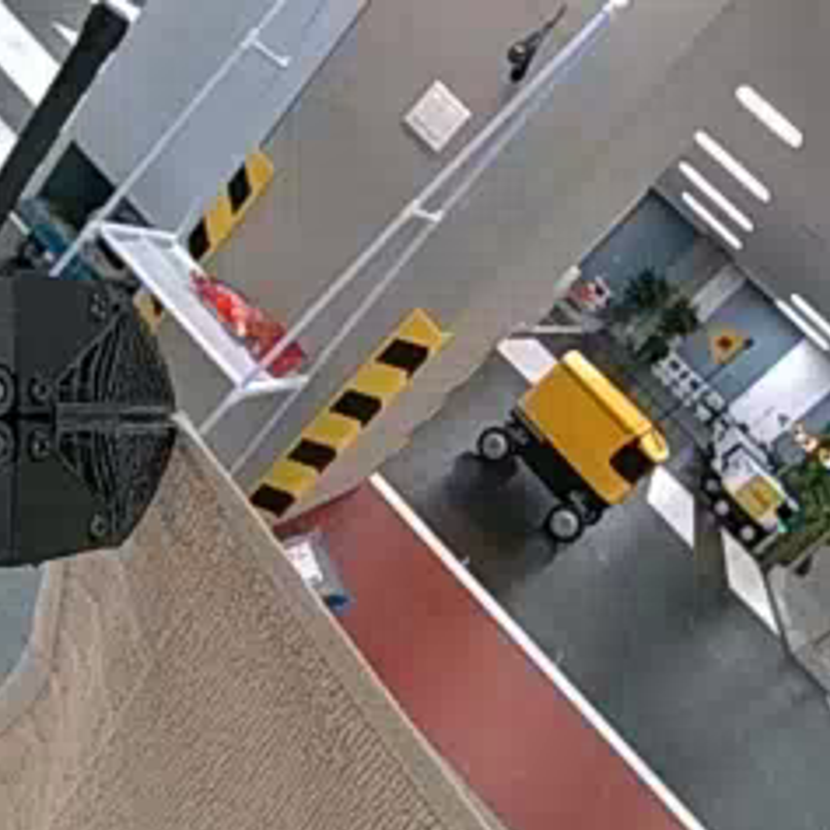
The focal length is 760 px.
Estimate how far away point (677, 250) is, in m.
9.19
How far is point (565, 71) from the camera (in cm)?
171.4
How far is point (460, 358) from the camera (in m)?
2.32
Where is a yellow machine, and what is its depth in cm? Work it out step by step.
Pixel: (579, 432)
Endpoints: (527, 398), (618, 499)
Span in the image = √((618 - 527)² + (499 - 398)²) = 136 px
True span ≈ 68.6 cm
Depth = focal length · true span / span in the image = 760 · 68.6 / 136 = 383.4 cm
